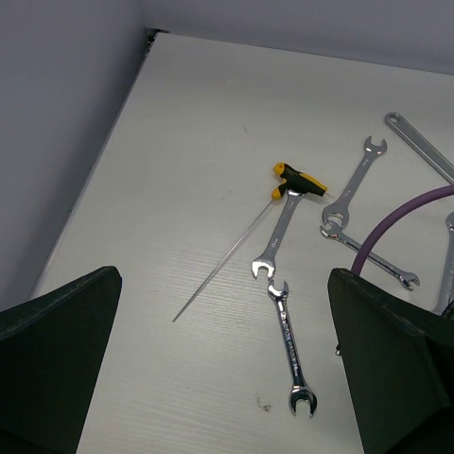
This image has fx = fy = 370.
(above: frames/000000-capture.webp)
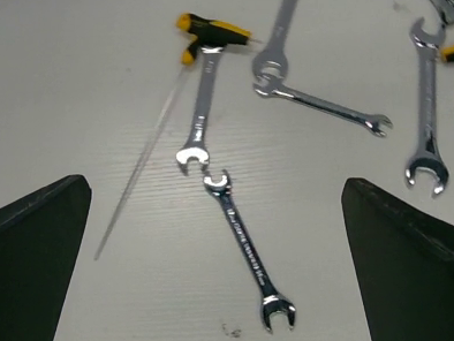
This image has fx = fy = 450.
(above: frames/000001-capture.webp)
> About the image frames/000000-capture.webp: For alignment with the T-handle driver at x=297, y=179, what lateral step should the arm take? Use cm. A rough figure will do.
Right: 8 cm.
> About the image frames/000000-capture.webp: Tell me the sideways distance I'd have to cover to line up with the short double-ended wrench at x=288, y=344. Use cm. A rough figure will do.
Right: 6 cm.
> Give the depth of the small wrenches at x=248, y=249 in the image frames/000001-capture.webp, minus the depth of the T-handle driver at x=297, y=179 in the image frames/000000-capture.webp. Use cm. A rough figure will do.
-10 cm.
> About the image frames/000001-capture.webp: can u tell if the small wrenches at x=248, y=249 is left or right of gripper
Right.
